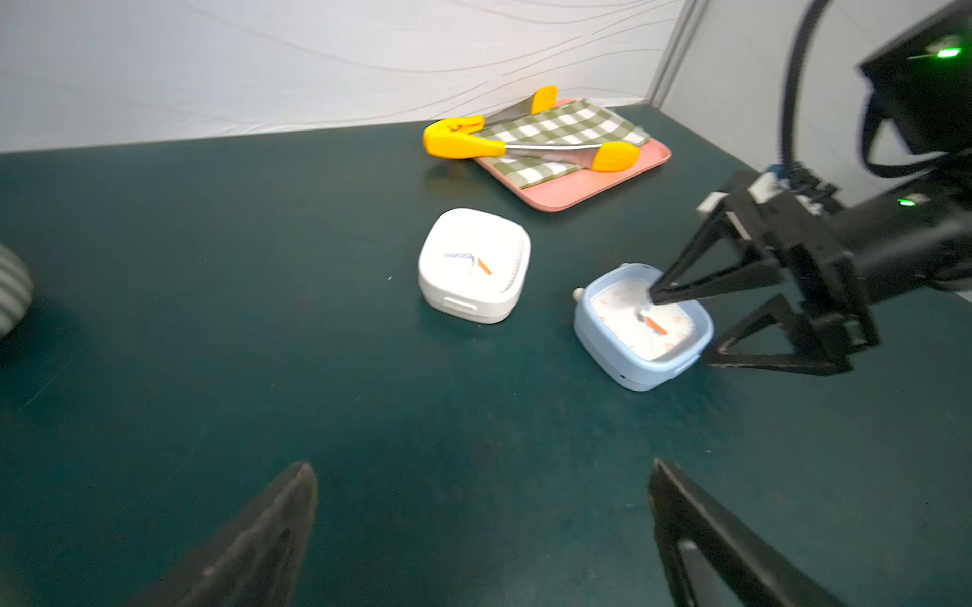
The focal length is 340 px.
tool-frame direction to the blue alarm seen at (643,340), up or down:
Down
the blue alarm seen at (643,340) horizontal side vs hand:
Right
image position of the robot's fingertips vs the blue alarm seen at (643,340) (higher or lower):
Lower
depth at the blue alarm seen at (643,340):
26.5cm
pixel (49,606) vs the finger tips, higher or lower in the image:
Lower
